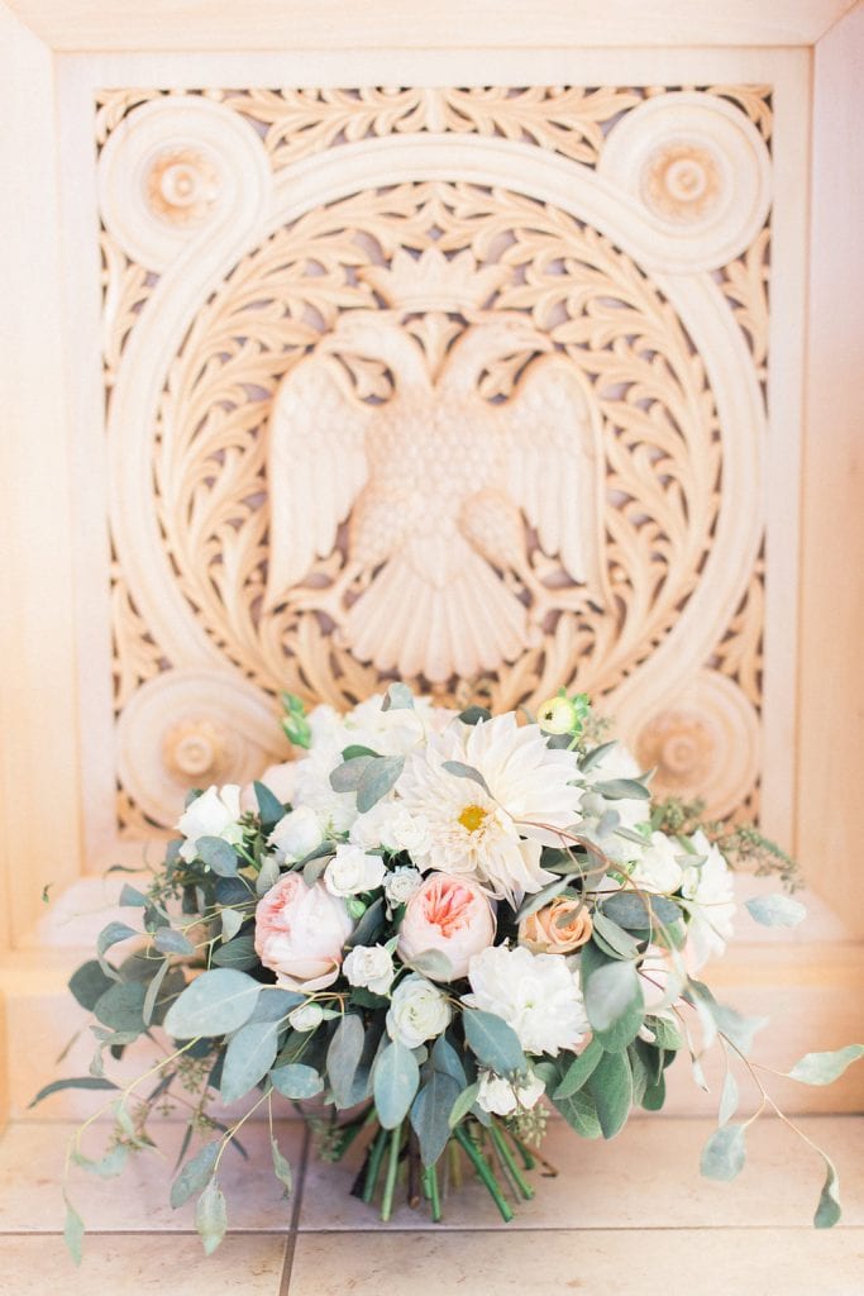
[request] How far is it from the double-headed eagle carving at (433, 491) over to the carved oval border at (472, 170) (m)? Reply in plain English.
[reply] The actual distance between the double-headed eagle carving at (433, 491) and the carved oval border at (472, 170) is close to 0.274 m.
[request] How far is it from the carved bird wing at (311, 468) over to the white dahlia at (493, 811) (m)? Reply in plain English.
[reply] The actual distance between the carved bird wing at (311, 468) and the white dahlia at (493, 811) is close to 0.404 m.
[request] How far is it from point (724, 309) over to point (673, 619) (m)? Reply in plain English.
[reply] The actual distance between point (724, 309) and point (673, 619) is close to 0.269 m.
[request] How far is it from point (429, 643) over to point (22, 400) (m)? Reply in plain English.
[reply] The actual distance between point (429, 643) and point (22, 400) is close to 0.401 m.
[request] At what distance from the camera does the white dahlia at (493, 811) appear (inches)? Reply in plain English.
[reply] The depth of the white dahlia at (493, 811) is 44.5 in.
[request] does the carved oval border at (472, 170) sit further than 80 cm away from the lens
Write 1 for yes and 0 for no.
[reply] 1
